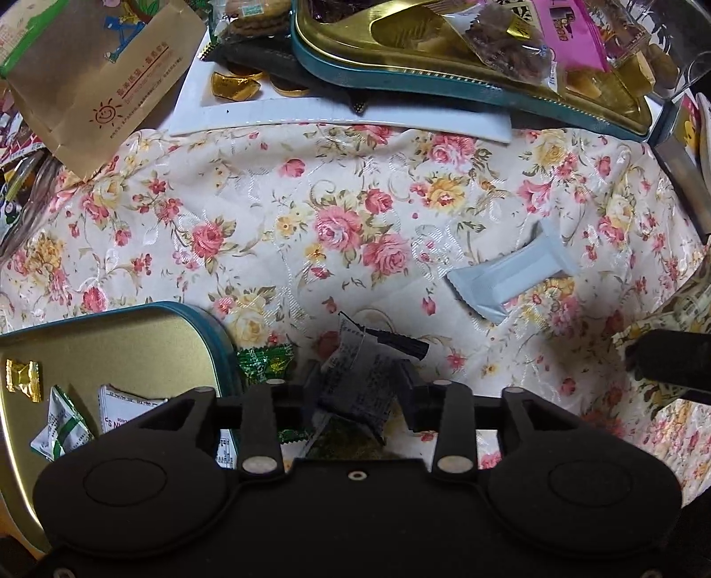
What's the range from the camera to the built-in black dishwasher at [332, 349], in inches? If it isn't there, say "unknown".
unknown

How far back from the lens is the pale blue-white packet at [511, 276], in inches? If it isn't there, say "unknown".
6.5 inches

Check whether the distance from the camera to point [564, 395] is below 17 inches. (yes/no)
yes

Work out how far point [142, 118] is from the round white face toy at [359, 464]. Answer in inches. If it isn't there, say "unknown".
unknown

The green foil wrapper at [262, 363] further away than point [513, 463]? (yes/no)
If it isn't there, say "unknown".
yes

Give a pixel on a grey printed packet, and its distance along the optical axis in inches. If it isn't there, say "unknown".
[356, 378], 6.6 inches

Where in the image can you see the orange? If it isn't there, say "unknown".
unknown

